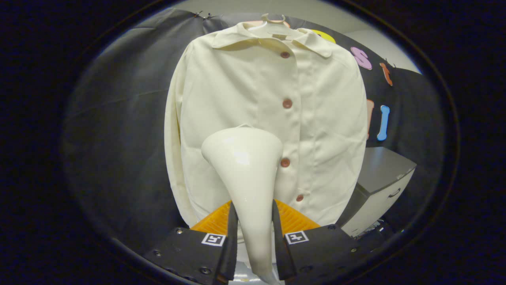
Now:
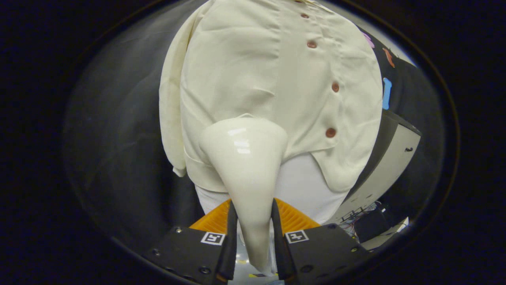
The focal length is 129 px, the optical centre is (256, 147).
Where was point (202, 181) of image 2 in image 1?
hidden
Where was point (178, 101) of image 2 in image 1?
[188, 202]
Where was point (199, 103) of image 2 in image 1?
[204, 210]
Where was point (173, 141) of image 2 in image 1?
[190, 221]
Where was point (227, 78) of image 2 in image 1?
[219, 198]
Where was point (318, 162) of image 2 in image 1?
hidden
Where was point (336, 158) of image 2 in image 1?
hidden
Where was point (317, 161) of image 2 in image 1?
hidden
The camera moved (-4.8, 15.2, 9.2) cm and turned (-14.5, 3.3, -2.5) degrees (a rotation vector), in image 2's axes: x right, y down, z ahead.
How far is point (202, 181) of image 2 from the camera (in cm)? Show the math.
In image 1: hidden, so can't triangulate
Depth by eye ≈ 20.7 cm
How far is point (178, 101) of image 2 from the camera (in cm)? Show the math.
In image 1: (188, 202)
Lens distortion: too large to triangulate
Depth by eye ≈ 16.5 cm
